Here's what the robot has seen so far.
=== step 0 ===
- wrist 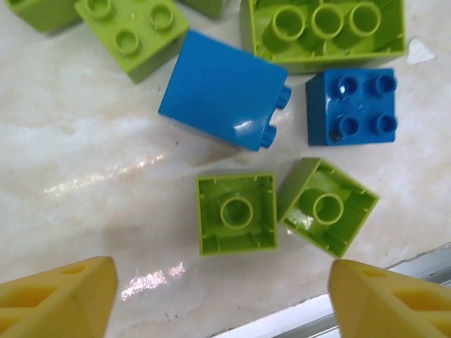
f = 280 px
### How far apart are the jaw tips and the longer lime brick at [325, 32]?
About 106mm

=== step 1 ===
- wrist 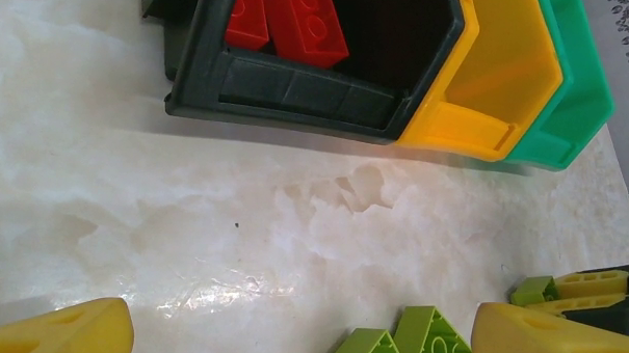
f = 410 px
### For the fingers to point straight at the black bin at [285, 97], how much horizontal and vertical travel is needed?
Left: 7mm; up: 27mm

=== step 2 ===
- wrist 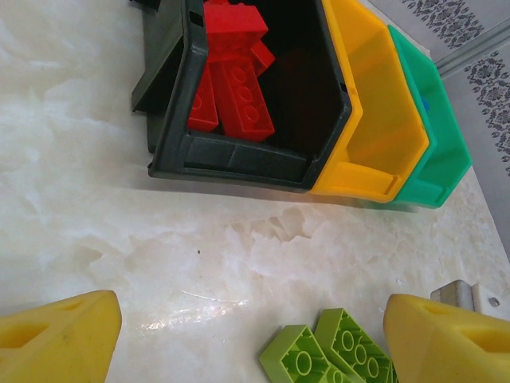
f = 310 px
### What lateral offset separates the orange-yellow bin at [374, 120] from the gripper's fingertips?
Right: 124mm

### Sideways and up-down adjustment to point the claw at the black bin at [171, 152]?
Left: 40mm; up: 22mm

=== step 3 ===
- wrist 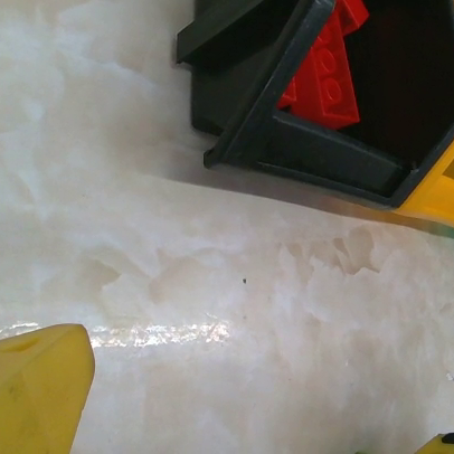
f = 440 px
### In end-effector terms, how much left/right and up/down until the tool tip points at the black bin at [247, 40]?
Left: 15mm; up: 50mm

